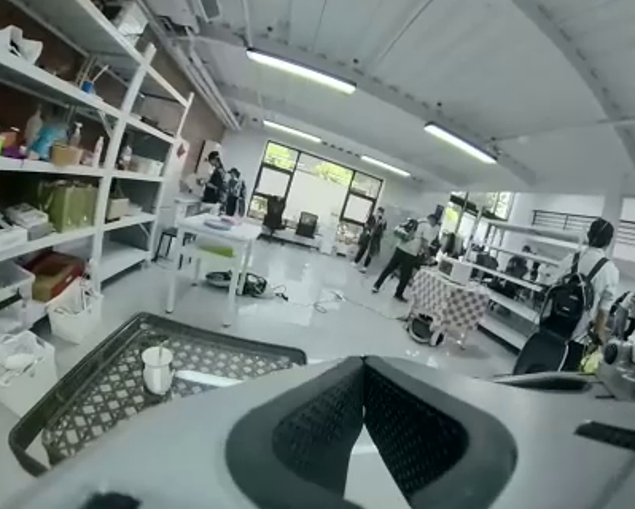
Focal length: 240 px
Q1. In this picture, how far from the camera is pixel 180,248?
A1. 1.896 m

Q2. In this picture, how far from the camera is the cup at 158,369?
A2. 0.484 m

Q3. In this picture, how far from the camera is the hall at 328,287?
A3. 3.898 m

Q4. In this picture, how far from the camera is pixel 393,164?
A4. 4.793 m

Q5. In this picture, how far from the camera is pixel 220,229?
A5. 1.947 m

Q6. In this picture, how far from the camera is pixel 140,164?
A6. 2.011 m

